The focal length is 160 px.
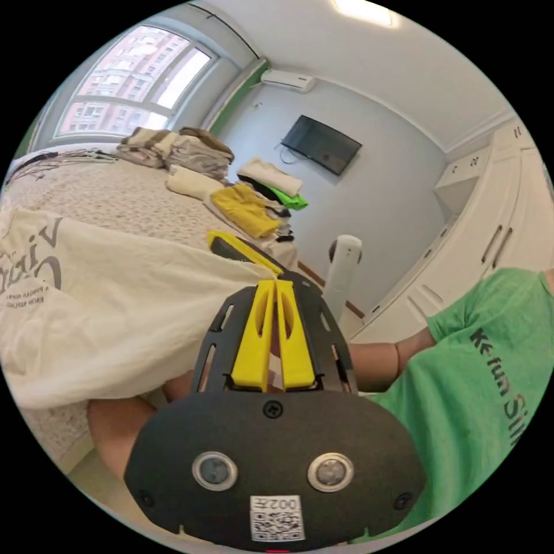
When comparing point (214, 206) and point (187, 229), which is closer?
point (187, 229)

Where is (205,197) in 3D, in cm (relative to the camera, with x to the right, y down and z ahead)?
(-33.0, -37.2, 61.5)

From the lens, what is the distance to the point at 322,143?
68.90 inches

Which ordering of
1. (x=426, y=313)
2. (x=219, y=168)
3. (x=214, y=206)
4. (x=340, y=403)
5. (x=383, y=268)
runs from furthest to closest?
1. (x=383, y=268)
2. (x=219, y=168)
3. (x=426, y=313)
4. (x=214, y=206)
5. (x=340, y=403)

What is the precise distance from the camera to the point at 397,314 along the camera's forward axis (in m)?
1.02

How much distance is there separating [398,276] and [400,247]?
1.507ft

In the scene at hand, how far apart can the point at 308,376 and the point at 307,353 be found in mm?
12

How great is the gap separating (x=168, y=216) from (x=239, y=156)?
2663mm

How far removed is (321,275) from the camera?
2631 millimetres

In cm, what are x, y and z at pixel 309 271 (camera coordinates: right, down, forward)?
(46.9, -18.7, 265.8)

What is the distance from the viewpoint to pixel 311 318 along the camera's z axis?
0.09 m

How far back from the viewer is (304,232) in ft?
8.04

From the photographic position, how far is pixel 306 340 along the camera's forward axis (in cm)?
7.8

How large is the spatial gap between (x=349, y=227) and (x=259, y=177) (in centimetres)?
184.8

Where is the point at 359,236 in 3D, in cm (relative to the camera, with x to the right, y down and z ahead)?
(115.2, -67.2, 217.7)

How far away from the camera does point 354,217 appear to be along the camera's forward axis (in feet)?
6.91

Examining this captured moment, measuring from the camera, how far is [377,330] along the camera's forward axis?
1.13m

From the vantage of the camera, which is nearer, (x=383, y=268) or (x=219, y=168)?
(x=219, y=168)

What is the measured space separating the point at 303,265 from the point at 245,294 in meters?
2.59

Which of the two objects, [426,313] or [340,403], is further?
[426,313]

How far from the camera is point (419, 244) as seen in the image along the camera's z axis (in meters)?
1.89

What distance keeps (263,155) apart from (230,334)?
2894 millimetres

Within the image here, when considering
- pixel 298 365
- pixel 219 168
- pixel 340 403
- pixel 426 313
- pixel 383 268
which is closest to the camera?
pixel 340 403
